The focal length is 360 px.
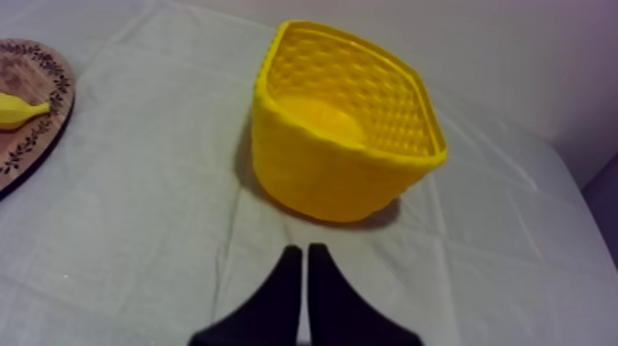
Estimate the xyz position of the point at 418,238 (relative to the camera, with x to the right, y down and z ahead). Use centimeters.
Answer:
(10.3, 6.6, 35.4)

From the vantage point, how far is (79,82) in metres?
0.329

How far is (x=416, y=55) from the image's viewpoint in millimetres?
605

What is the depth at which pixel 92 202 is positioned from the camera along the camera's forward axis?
247 mm

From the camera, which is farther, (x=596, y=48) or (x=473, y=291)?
(x=596, y=48)

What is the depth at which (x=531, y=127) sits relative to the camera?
2.267 ft

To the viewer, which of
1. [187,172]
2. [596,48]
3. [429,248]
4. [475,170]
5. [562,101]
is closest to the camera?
[187,172]

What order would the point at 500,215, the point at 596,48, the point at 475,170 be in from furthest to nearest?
the point at 596,48 → the point at 475,170 → the point at 500,215

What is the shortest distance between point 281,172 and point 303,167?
2.2 cm

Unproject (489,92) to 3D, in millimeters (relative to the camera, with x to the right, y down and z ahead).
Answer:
(342, -164, 645)

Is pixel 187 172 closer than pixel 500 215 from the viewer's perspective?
Yes

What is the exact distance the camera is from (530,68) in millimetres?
602

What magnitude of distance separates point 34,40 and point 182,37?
8.71 inches

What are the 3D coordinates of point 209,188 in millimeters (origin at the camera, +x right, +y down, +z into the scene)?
(-95, 12, 301)

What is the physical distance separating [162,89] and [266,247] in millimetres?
221

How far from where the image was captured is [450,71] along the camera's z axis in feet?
2.039

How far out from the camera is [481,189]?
459 millimetres

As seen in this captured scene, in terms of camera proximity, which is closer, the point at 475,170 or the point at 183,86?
the point at 183,86

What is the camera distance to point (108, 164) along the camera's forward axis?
0.278m

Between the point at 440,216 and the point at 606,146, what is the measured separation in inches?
27.95

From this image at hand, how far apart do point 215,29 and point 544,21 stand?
592 millimetres

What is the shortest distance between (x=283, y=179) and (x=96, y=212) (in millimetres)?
156

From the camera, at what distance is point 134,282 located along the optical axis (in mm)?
221
